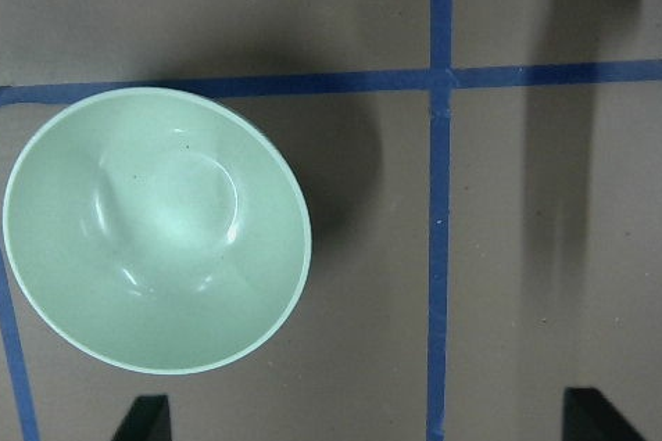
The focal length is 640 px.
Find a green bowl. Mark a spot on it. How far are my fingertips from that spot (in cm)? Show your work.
Where the fingertips would meet: at (363, 407), depth ~ 16.0 cm
Green bowl: at (160, 236), depth ~ 33.0 cm
Ahead = object depth - fingertip depth = 33.0 - 16.0 = 17.0 cm
Right of the fingertips ~ -9.1 cm
Down from the fingertips ~ -2.7 cm
Straight-line distance = sqrt(ahead**2 + right**2 + down**2) = sqrt(17.0**2 + (-9.1)**2 + (-2.7)**2) = 19.5 cm
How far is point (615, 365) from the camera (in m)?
0.352
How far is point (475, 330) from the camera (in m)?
0.348
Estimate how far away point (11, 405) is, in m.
0.373
